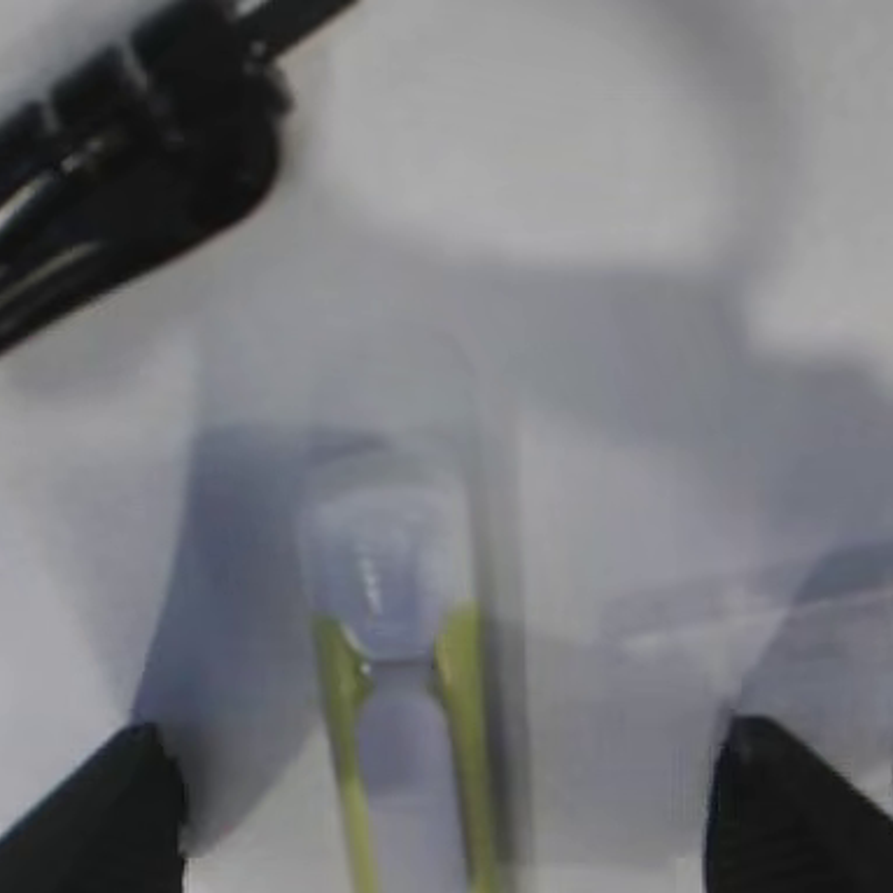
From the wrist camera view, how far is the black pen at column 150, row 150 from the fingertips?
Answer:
7 cm.
